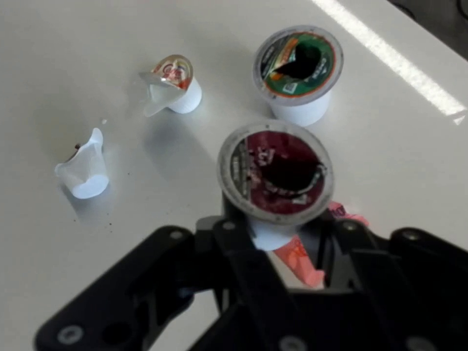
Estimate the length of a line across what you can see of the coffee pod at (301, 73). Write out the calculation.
True span ≈ 4.7 cm
Edge pixels: (254, 56), (333, 85)
Span in pixels = √((333 − 254)² + (85 − 56)²) = 84 px
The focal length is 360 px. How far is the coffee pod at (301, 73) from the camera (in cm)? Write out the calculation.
Depth = focal length × true span / span in pixels = 360 × 4.7 / 84 = 20.1 cm
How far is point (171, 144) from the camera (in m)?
0.258
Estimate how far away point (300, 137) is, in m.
0.155
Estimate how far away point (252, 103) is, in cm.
24.8
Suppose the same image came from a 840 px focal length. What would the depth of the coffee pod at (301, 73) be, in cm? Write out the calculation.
Depth = focal length × true span / span in pixels = 840 × 4.7 / 84 = 47.0 cm
